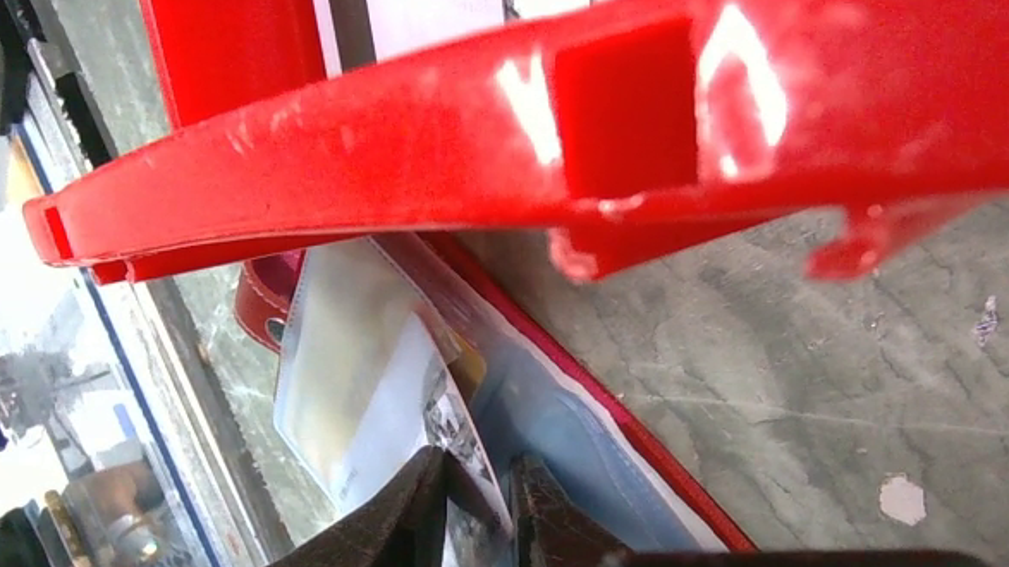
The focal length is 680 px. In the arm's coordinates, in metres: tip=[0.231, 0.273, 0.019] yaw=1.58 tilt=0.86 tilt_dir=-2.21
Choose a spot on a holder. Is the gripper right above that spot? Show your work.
Holder: pixel (597, 444)
Going straight down, the gripper lands at: (492, 454)
Error right in the image ≈ 0.024 m
Error up in the image ≈ 0.010 m
Image right, in the arm's axes = (cos(yaw), sin(yaw)) = (cos(1.58), sin(1.58)) = (-0.009, 1.000)
Image up, in the arm's axes = (-sin(yaw), cos(yaw)) = (-1.000, -0.009)
Move = error right * image right + error up * image up = 0.024 * (-0.009, 1.000) + 0.010 * (-1.000, -0.009) = (-0.010, 0.024) m
Goal = tip + move = (0.231, 0.273) + (-0.010, 0.024) = (0.221, 0.297) m
Length of the move = sqrt((-0.010)^2 + 0.024^2) = 0.026 m
Lined up (within 0.02 m)? 0.026 >= 0.02, so no
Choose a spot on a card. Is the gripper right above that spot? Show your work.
Card: pixel (394, 418)
Going straight down, the gripper lands at: (492, 454)
Error right in the image ≈ -0.028 m
Error up in the image ≈ 0.001 m
Image right, in the arm's axes = (cos(yaw), sin(yaw)) = (cos(1.58), sin(1.58)) = (-0.009, 1.000)
Image up, in the arm's axes = (-sin(yaw), cos(yaw)) = (-1.000, -0.009)
Move = error right * image right + error up * image up = -0.028 * (-0.009, 1.000) + 0.001 * (-1.000, -0.009) = (-0.001, -0.028) m
Goal = tip + move = (0.231, 0.273) + (-0.001, -0.028) = (0.230, 0.245) m
Length of the move = sqrt((-0.001)^2 + (-0.028)^2) = 0.028 m
Lined up (within 0.02 m)? 0.028 >= 0.02, so no
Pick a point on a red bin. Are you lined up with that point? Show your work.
Red bin: pixel (459, 126)
Going straight down, the gripper lands at: (492, 454)
Error right in the image ≈ 0.064 m, ignoring height (the point only appears left of the landing spot because of the viewpoint)
Error up in the image ≈ 0.073 m
Image right, in the arm's axes = (cos(yaw), sin(yaw)) = (cos(1.58), sin(1.58)) = (-0.009, 1.000)
Image up, in the arm's axes = (-sin(yaw), cos(yaw)) = (-1.000, -0.009)
Move = error right * image right + error up * image up = 0.064 * (-0.009, 1.000) + 0.073 * (-1.000, -0.009) = (-0.074, 0.063) m
Goal = tip + move = (0.231, 0.273) + (-0.074, 0.063) = (0.157, 0.336) m
Length of the move = sqrt((-0.074)^2 + 0.063^2) = 0.097 m
Lined up (within 0.02 m)? 0.097 >= 0.02, so no
